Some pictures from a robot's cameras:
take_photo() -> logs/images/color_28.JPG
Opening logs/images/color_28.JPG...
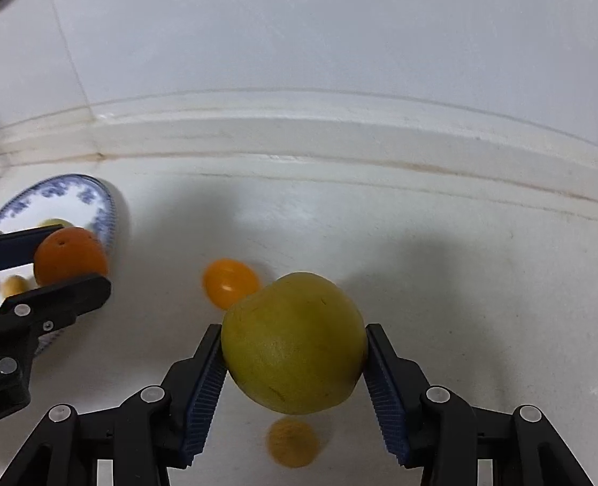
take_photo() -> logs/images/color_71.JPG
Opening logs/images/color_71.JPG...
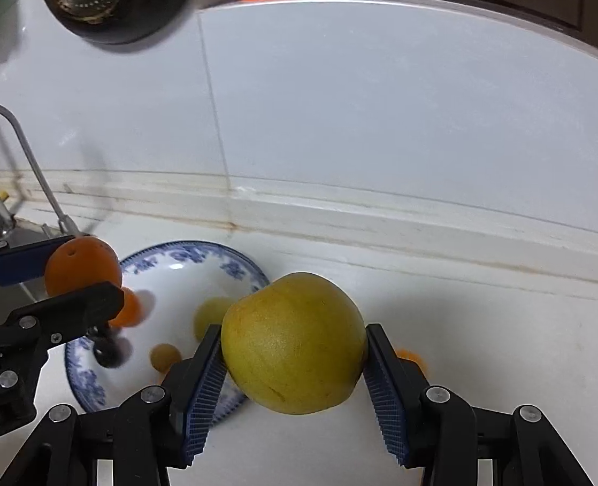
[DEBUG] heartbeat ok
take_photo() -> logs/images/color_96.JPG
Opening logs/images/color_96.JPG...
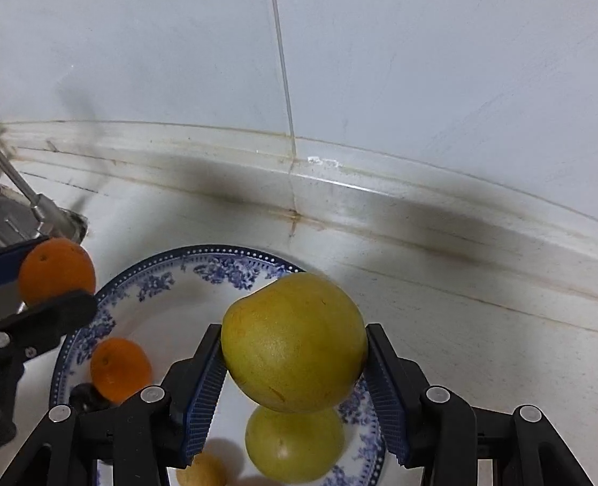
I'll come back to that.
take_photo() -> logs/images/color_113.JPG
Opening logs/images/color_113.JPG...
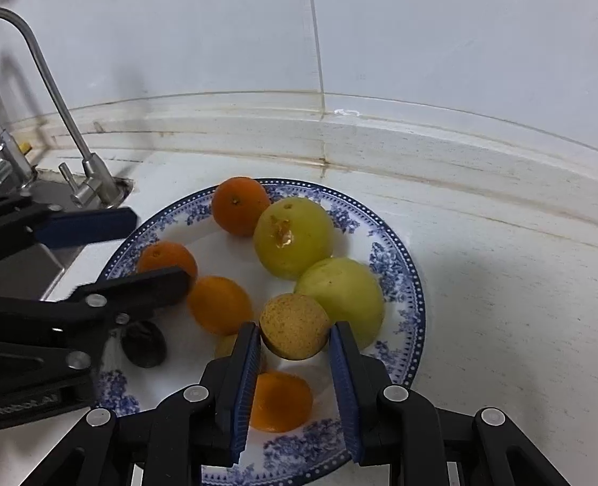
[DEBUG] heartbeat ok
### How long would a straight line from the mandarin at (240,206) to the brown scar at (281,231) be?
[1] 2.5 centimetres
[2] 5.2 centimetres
2

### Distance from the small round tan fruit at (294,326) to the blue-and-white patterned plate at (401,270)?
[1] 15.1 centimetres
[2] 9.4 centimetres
2

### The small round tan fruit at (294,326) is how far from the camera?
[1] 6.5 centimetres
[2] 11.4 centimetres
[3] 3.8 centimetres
2

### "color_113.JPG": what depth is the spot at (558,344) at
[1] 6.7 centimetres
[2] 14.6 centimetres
2

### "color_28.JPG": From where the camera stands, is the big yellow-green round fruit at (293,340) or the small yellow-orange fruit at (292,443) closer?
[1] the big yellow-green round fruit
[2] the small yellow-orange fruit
1

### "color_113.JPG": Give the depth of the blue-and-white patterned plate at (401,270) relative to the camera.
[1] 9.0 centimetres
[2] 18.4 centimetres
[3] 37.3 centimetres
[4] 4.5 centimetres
2

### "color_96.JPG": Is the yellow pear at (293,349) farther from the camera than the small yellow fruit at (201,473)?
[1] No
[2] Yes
1

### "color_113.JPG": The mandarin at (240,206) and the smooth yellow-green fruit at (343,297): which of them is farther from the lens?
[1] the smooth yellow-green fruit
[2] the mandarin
2

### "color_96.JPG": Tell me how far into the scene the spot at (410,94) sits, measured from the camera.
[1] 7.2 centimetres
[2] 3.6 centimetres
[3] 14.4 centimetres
3

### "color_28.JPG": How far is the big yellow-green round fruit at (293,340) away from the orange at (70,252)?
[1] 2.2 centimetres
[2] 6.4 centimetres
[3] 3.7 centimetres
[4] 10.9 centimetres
4

